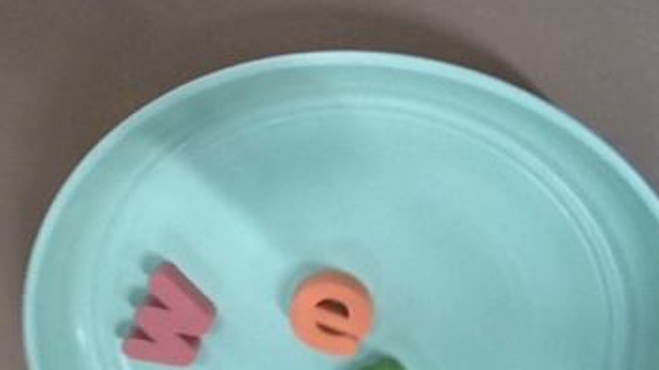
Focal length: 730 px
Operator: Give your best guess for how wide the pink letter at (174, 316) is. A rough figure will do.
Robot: 2 centimetres
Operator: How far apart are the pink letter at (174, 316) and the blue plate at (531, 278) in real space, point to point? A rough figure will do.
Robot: 11 centimetres
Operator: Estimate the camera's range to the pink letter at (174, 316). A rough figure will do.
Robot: 23 centimetres
